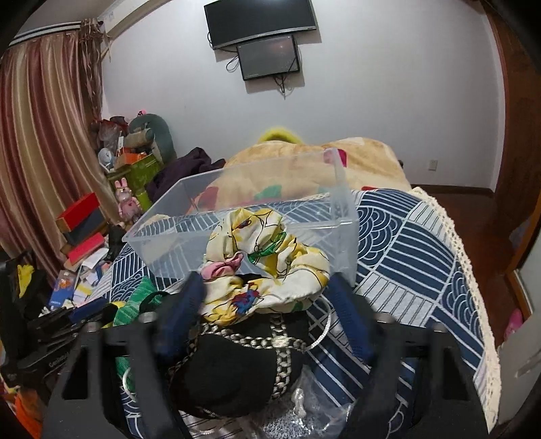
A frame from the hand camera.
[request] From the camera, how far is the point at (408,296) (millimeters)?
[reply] 139 mm.
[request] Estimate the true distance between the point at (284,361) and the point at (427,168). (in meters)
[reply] 1.86 m.
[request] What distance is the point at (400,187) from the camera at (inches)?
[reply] 21 in.
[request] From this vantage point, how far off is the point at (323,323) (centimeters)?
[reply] 15 cm.
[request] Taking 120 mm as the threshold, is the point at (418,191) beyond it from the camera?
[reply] Yep.
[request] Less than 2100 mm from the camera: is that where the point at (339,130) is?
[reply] Yep.
